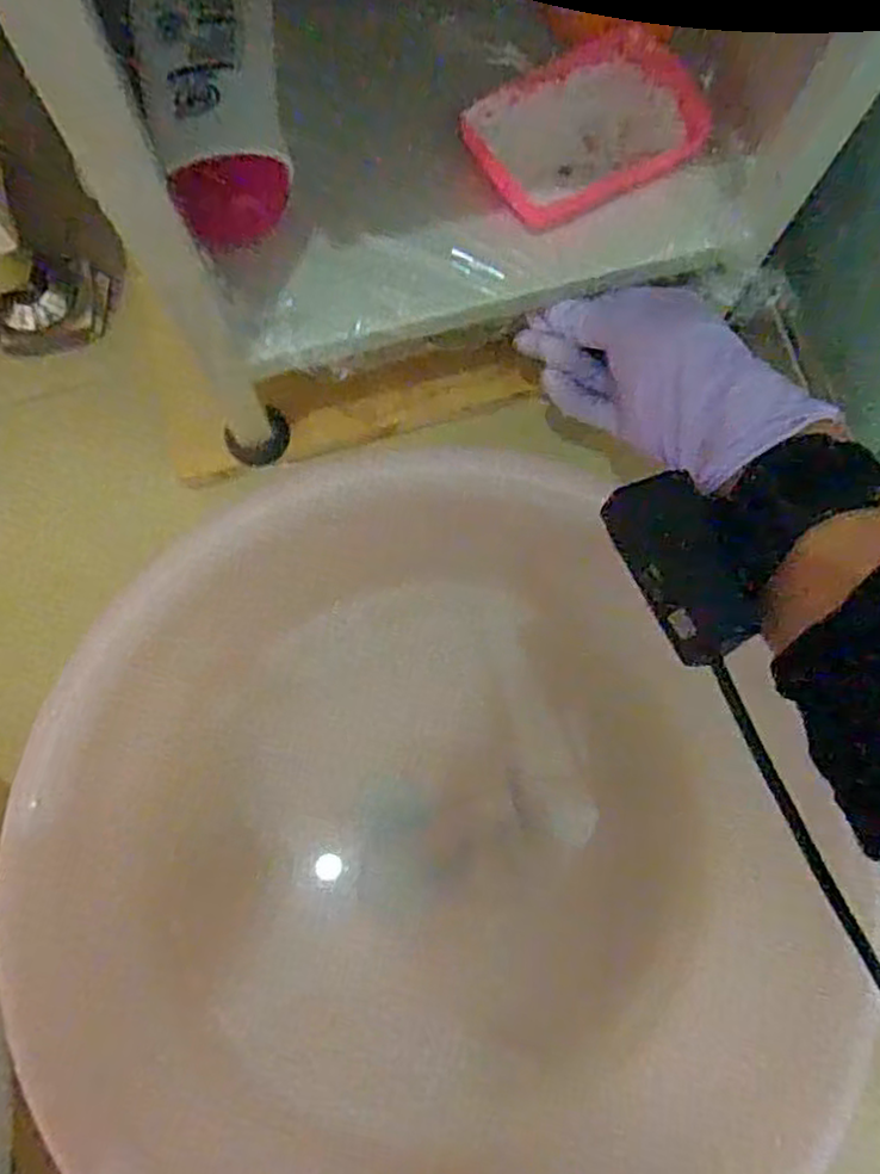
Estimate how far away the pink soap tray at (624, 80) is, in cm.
40.9
